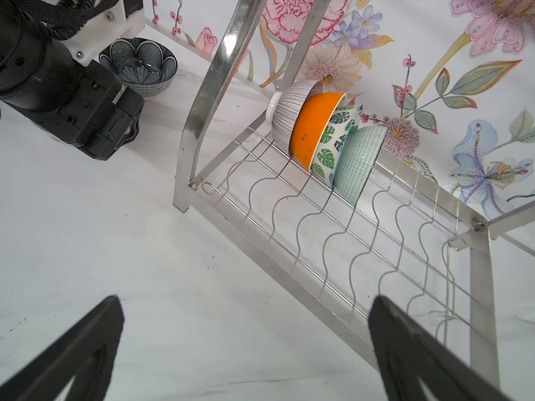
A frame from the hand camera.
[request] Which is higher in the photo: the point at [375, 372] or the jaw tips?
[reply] The jaw tips.
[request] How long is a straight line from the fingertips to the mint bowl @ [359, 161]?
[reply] 0.28 metres.
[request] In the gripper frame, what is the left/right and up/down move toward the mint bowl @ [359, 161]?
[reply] 0.15 metres to the right, 0.05 metres down.
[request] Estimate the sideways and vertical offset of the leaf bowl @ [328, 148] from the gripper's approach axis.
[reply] 0.11 metres to the right, 0.04 metres down.
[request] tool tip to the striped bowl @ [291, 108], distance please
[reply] 0.28 metres.
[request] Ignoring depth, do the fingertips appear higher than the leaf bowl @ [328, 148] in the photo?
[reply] No.
